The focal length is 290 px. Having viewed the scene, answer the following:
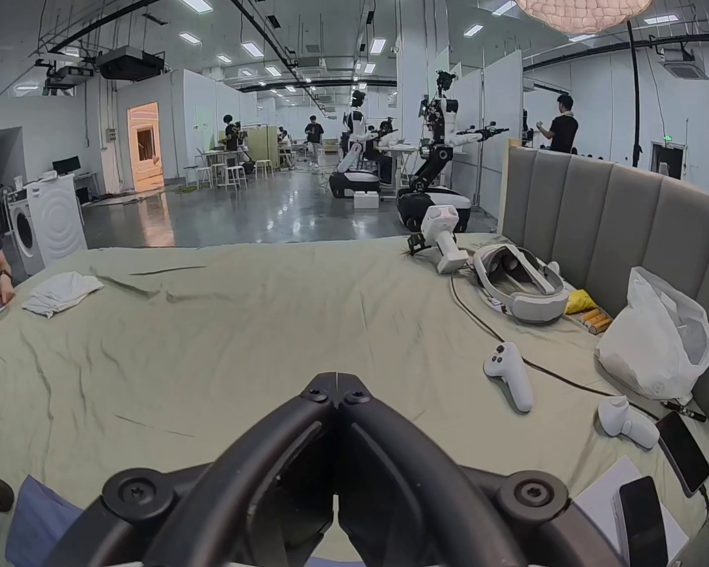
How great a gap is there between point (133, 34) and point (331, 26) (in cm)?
497.4

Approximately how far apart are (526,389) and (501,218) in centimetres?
85.5

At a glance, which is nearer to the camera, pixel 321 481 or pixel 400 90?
pixel 321 481

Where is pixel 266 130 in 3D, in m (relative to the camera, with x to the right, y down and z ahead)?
(-2.029, -3.505, 5.791)

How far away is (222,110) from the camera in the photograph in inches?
223.21

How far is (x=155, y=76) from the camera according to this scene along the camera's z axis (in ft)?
14.81

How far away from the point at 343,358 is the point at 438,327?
207mm

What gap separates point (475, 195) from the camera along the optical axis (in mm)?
3323

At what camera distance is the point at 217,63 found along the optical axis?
5282mm

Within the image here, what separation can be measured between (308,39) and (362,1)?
6.009 feet

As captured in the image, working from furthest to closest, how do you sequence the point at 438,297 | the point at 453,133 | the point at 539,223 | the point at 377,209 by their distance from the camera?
1. the point at 377,209
2. the point at 453,133
3. the point at 539,223
4. the point at 438,297

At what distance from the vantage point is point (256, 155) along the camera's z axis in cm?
598.7

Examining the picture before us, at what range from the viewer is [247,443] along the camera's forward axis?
0.214ft

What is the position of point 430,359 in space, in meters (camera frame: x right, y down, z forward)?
(0.134, 0.134, 0.487)

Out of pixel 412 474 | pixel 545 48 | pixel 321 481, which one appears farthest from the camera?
pixel 545 48

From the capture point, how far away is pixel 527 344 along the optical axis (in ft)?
1.64

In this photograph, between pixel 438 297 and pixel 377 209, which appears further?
pixel 377 209

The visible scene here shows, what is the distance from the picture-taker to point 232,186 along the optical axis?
16.743ft

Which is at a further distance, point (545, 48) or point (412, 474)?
point (545, 48)

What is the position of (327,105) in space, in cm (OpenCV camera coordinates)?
(-61.4, -430.3, 602.6)

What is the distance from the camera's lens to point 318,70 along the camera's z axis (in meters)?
5.85

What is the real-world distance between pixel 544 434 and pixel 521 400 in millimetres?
66

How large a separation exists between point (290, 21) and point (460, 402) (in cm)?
827.6
